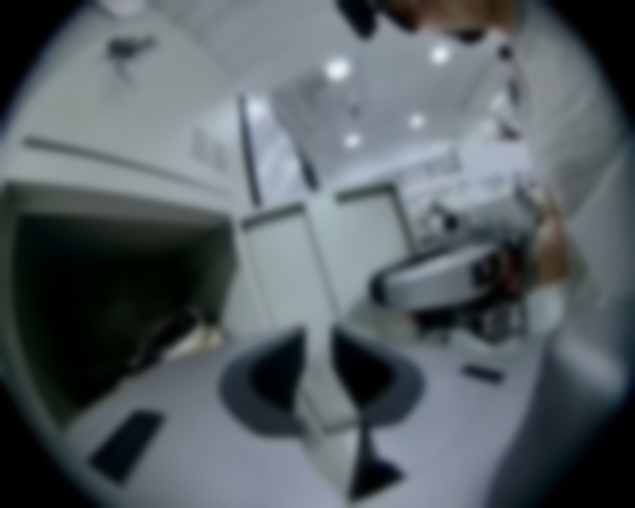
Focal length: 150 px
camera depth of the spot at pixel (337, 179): 4234 mm.
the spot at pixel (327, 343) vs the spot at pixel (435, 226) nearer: The spot at pixel (327, 343).
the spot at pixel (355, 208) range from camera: 207 mm.
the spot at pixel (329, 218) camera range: 198 mm.
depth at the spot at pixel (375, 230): 208 mm.
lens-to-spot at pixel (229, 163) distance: 192 mm.
